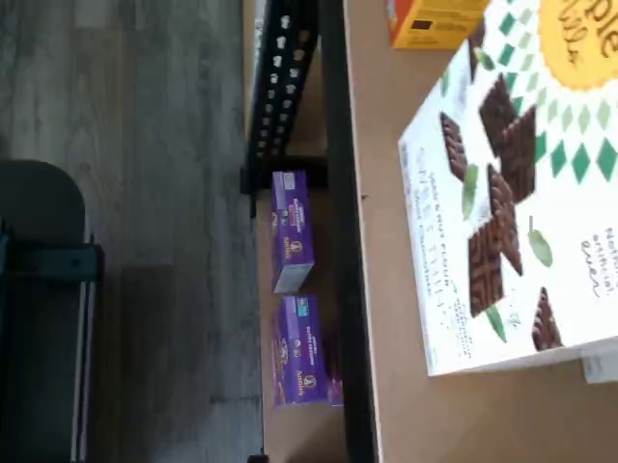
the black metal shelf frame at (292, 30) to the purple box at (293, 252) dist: 28.4 cm.
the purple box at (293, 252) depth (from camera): 78.0 cm.
